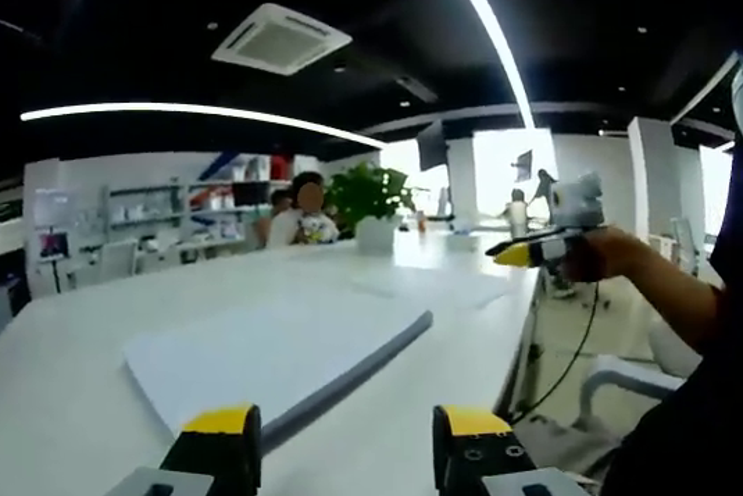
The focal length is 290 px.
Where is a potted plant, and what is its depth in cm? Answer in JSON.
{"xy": [367, 195], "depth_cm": 93.4}
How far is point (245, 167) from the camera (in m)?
5.41
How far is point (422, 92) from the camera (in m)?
3.89
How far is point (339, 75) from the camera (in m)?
3.29
